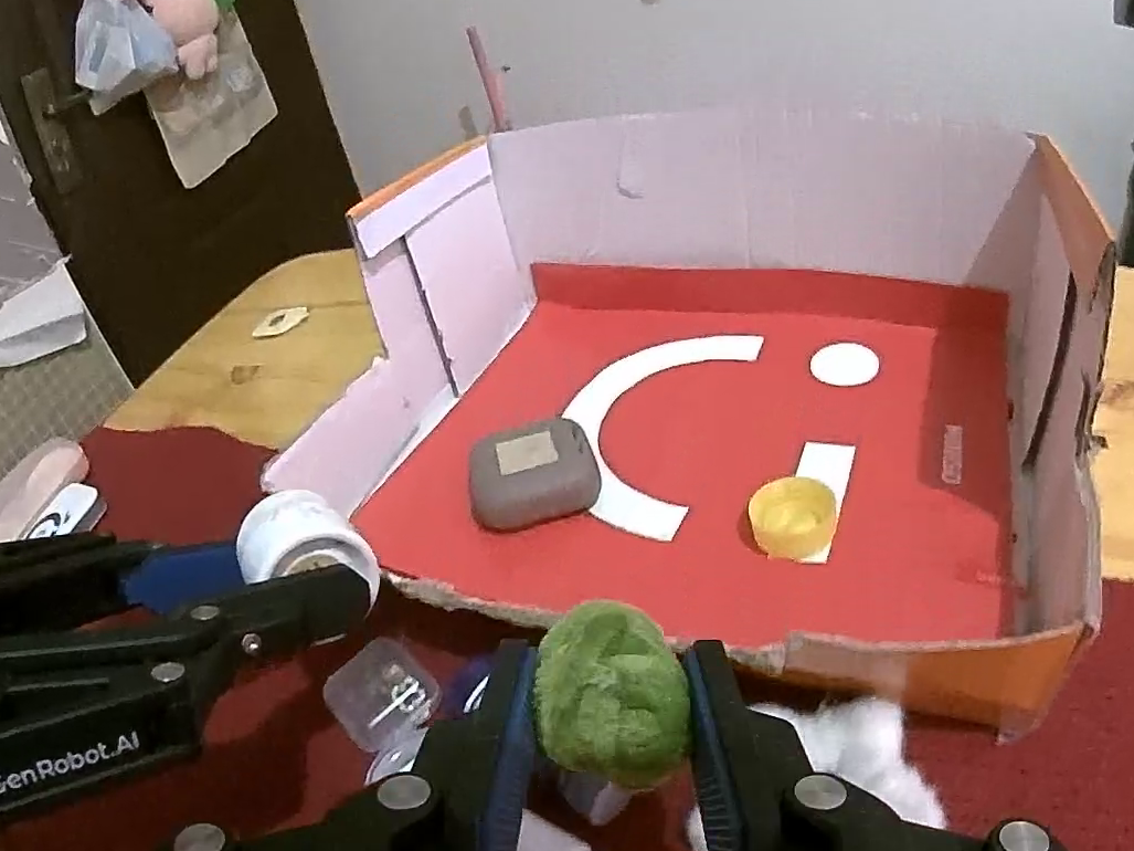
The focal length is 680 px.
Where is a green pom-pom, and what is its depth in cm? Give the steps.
Location: (613, 692)
Opposite edges: (536, 694), (688, 694)
Size in pixels = 688 − 536 = 152 px
True size ≈ 2.5 cm
Distance = focal length × true size ÷ size in pixels = 680 × 2.5 ÷ 152 = 11.2 cm
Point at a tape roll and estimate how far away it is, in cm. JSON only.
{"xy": [294, 533], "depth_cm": 16.0}
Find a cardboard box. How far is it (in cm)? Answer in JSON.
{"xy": [668, 283], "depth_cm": 34.3}
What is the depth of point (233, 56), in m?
1.110
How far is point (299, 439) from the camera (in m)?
0.255
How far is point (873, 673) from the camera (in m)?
0.150
